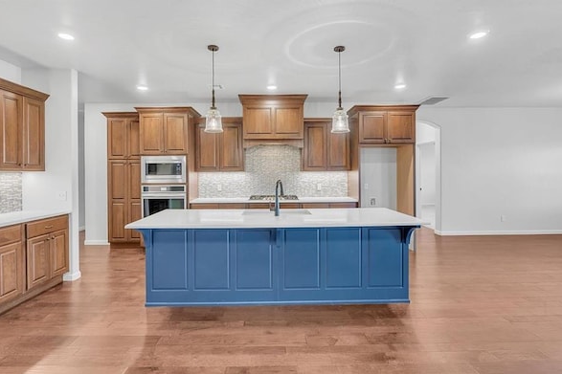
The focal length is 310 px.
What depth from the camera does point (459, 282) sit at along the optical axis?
3858 millimetres

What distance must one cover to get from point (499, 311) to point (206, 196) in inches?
181

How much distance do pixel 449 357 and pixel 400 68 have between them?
10.8 feet

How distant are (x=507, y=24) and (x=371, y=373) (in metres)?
3.18

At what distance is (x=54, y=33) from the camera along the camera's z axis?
2821mm

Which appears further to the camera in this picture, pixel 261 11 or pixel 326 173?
pixel 326 173

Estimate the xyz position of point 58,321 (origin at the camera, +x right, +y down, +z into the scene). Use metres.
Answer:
(-2.04, 1.24, 2.80)

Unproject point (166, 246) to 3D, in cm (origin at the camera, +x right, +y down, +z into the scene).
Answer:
(-111, 57, 295)

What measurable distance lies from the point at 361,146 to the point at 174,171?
3.24 m

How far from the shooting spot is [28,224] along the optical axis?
3146 mm

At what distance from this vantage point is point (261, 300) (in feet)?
9.91

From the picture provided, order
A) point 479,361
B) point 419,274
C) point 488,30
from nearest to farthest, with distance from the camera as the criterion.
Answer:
point 479,361 → point 488,30 → point 419,274

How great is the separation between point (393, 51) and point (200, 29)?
2.09 meters

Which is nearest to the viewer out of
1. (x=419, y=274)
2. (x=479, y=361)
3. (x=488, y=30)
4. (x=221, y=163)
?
(x=479, y=361)

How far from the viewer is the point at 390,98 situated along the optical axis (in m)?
5.68

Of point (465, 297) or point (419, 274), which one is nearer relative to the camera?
point (465, 297)

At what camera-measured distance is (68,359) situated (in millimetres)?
2252

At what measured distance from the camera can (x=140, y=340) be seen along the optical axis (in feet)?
8.26

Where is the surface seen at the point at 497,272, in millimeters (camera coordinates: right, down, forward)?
(2900, 1140, 4236)

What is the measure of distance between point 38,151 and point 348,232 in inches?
149

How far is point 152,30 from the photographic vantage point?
9.23 ft

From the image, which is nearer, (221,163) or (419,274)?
(419,274)

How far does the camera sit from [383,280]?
10.2 feet
